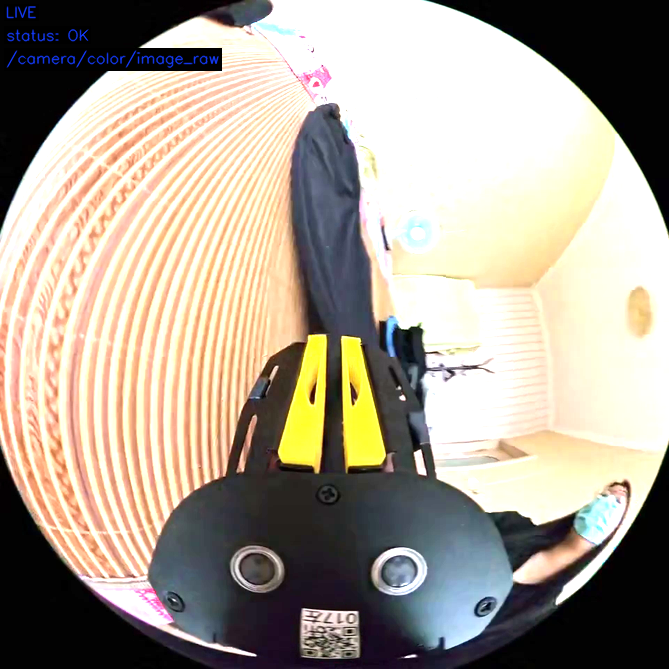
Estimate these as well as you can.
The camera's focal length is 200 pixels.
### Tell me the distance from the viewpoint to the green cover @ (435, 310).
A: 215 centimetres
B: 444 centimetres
A: 215 centimetres

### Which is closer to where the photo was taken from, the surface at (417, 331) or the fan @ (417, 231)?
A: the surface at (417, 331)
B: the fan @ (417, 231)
A: the surface at (417, 331)

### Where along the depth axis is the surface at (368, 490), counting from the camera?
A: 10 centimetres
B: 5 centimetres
B: 5 centimetres

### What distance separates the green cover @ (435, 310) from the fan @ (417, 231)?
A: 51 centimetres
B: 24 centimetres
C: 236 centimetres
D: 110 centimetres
D: 110 centimetres

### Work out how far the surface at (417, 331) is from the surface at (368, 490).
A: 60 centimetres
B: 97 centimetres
B: 97 centimetres

